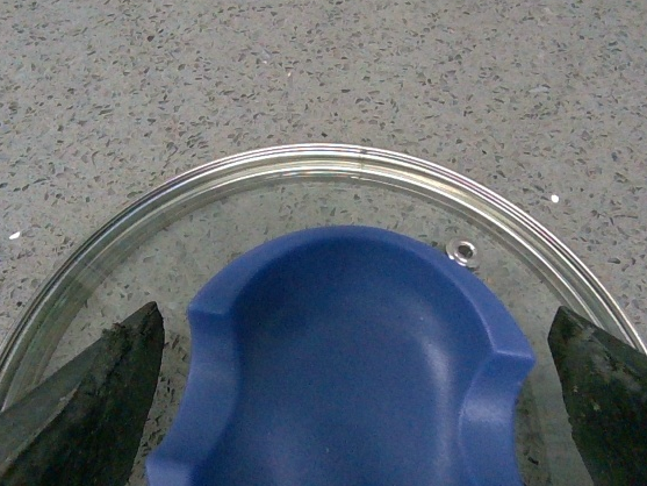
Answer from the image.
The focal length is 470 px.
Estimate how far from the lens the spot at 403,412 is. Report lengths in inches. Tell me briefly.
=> Relative to the camera, the spot at 403,412 sits at a depth of 3.0 inches.
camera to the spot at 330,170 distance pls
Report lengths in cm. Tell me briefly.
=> Looking through the camera, the spot at 330,170 is about 15.0 centimeters away.
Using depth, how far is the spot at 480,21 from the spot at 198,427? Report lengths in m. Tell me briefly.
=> The spot at 480,21 and the spot at 198,427 are 0.193 meters apart.
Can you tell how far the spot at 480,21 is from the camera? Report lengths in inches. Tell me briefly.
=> The spot at 480,21 has a depth from the camera of 7.6 inches.
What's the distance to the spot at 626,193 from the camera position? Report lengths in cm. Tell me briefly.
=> From the lens, the spot at 626,193 is about 15.6 centimeters away.
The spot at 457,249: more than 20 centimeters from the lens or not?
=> nope
